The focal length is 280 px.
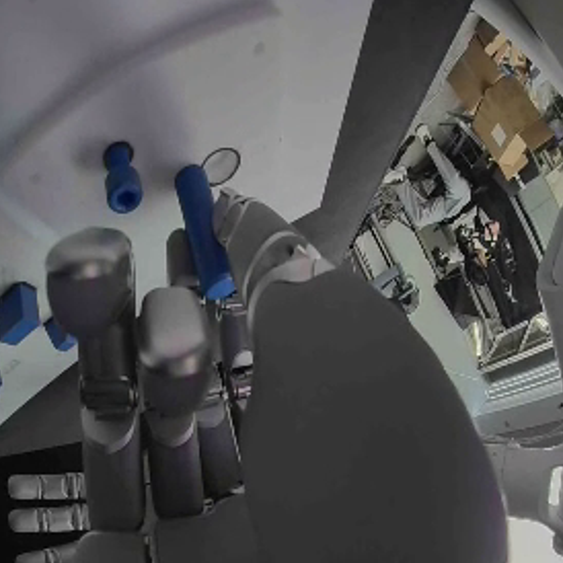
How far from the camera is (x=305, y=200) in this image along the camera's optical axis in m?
0.23

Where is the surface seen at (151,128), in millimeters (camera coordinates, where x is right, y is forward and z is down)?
(-51, 97, -49)

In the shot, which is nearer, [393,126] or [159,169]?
[159,169]

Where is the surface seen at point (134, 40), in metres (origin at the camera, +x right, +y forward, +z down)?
(-0.048, 0.073, -0.065)

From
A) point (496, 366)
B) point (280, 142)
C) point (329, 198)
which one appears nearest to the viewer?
point (280, 142)

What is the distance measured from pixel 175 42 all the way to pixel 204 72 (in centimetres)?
1.6

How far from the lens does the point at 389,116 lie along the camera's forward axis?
193 mm

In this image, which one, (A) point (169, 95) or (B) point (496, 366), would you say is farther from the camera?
(B) point (496, 366)

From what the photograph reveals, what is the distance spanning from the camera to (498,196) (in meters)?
2.14

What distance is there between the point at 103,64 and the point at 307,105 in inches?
4.07

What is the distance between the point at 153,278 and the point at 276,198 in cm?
10.1

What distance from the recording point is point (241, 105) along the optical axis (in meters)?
0.12

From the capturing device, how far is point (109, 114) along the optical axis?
0.08m

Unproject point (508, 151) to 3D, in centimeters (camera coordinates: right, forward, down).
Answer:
(162.2, 153.6, -81.6)

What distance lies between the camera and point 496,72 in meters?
1.35

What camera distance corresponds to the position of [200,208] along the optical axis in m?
0.12

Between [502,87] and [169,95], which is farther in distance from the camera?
[502,87]

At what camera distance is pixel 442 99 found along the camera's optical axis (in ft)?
6.15

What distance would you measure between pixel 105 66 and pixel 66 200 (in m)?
0.05

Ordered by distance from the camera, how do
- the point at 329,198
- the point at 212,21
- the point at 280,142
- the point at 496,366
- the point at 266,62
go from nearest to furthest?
1. the point at 212,21
2. the point at 266,62
3. the point at 280,142
4. the point at 329,198
5. the point at 496,366

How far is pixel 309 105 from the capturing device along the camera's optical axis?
14.4 cm

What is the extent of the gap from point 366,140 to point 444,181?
2.42 m

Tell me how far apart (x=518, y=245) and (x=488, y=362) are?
1.60 meters
